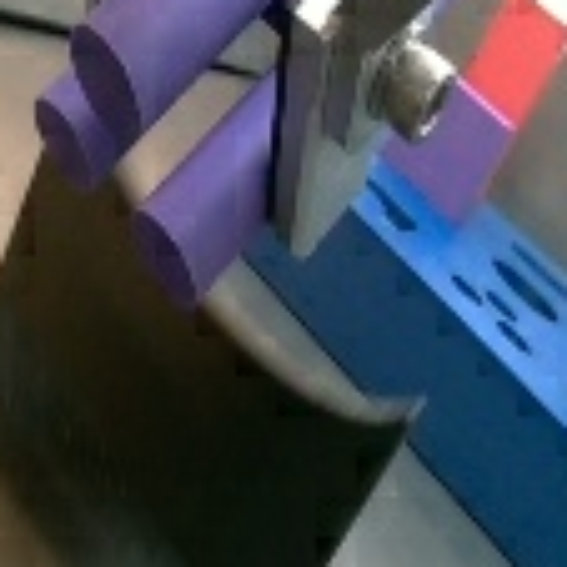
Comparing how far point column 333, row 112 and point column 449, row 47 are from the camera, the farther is point column 449, row 47.
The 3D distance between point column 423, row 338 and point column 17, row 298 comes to 18.9 centimeters.
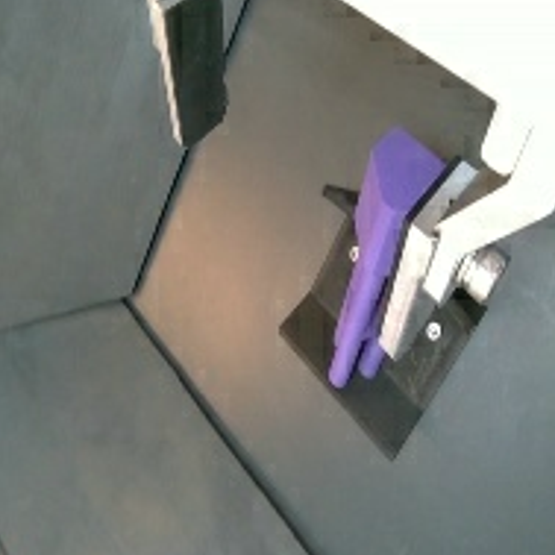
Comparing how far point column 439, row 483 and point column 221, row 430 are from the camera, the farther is point column 221, row 430.
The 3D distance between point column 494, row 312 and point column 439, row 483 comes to 11.1 centimeters.
